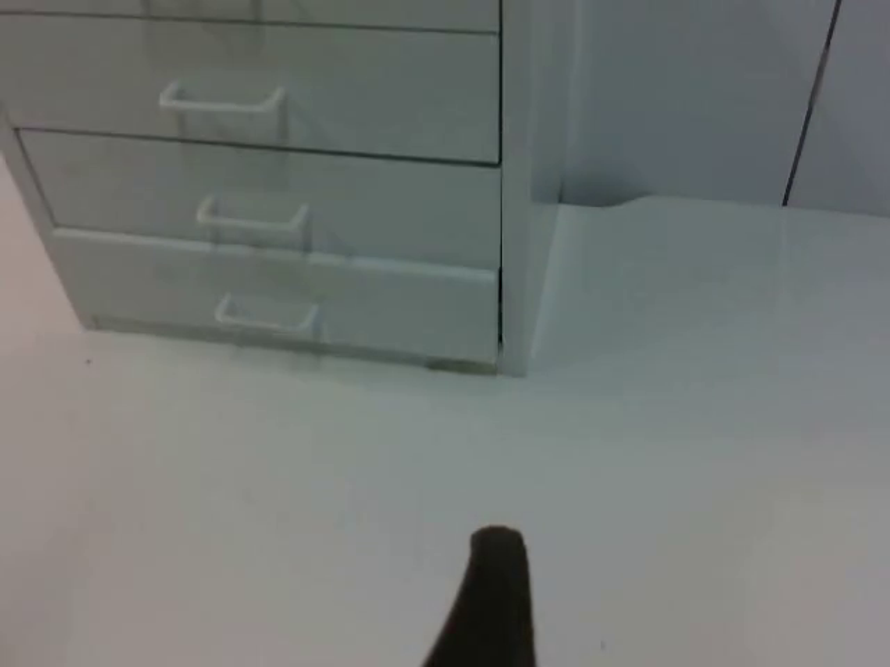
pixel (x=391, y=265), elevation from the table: 9.4 centimetres.
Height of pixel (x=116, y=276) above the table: 6.1 centimetres.
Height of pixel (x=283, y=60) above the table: 23.0 centimetres.
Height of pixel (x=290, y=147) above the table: 17.6 centimetres.
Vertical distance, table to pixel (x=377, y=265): 9.3 centimetres.
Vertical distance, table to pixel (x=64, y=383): 0.0 centimetres.
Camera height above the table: 43.3 centimetres.
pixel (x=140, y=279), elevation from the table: 6.0 centimetres.
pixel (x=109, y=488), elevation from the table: 0.0 centimetres.
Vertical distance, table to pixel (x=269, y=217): 12.4 centimetres.
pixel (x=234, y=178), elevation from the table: 15.1 centimetres.
